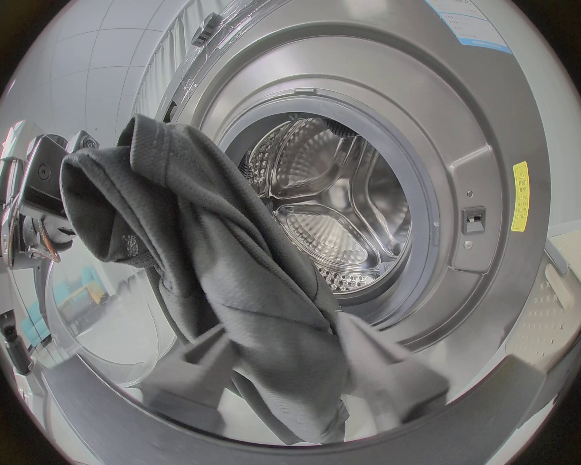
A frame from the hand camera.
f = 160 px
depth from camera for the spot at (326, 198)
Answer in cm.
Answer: 45 cm
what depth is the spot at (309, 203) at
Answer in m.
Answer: 0.49 m
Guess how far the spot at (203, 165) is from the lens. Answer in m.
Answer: 0.06 m
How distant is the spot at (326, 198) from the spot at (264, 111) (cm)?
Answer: 34 cm
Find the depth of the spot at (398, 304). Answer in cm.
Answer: 14 cm
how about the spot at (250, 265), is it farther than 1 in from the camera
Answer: yes
